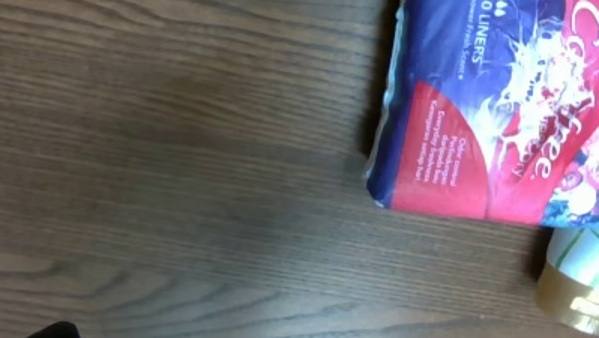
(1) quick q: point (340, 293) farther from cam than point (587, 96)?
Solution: yes
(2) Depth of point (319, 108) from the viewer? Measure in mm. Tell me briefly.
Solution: The camera is 276mm from point (319, 108).
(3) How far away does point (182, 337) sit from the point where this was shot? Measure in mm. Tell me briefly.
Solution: Maybe 312mm.
